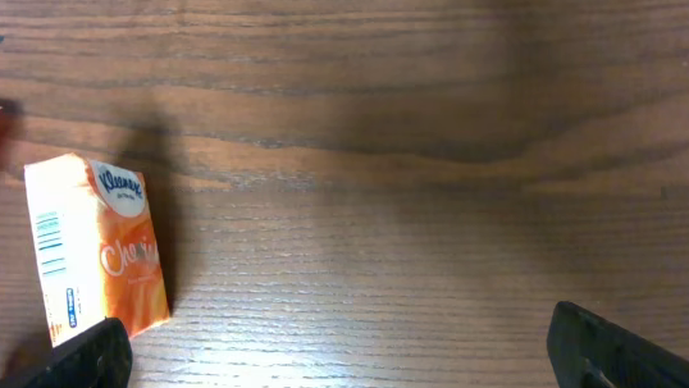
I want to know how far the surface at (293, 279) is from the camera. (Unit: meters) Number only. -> 0.195
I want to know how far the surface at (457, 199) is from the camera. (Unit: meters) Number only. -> 0.196
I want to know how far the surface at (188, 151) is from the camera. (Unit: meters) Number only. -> 0.203
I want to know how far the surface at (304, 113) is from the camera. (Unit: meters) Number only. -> 0.202
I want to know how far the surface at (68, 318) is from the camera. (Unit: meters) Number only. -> 0.144
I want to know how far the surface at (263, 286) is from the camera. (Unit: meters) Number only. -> 0.196
